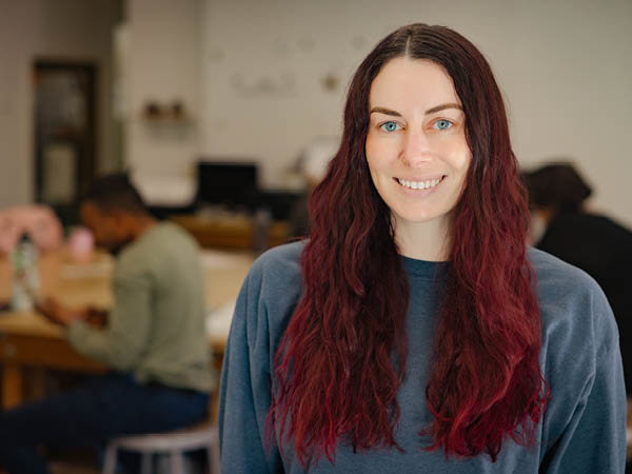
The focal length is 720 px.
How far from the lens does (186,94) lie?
6.82 metres

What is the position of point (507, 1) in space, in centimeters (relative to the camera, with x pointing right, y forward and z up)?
(149, 559, 184)

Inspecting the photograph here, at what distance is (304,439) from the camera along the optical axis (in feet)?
3.54

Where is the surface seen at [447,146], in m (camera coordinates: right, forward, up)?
(0.18, 1.00, 0.13)

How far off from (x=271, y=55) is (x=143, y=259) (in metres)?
4.35

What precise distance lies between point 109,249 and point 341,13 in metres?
4.16

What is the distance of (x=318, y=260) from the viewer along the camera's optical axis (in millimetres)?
1114

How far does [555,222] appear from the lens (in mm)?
2443

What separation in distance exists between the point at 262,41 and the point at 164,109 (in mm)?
1192

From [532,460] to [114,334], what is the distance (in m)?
1.57

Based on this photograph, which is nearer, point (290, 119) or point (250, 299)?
point (250, 299)

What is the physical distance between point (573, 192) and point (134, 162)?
517 centimetres

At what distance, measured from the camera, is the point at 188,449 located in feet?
8.05

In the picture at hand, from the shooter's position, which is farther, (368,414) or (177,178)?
(177,178)

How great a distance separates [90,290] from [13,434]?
964 mm

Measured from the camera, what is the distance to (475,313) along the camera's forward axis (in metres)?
1.06

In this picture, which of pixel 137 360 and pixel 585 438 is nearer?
pixel 585 438

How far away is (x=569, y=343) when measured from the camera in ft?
3.48

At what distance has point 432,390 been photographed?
1.06 meters

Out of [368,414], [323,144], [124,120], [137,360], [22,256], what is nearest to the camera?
[368,414]

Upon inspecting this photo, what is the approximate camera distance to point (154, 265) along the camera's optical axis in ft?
7.64

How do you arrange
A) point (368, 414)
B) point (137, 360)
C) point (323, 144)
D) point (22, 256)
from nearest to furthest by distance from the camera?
1. point (368, 414)
2. point (137, 360)
3. point (22, 256)
4. point (323, 144)

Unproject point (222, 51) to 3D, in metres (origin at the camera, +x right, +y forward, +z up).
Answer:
(-0.84, 6.45, 1.67)
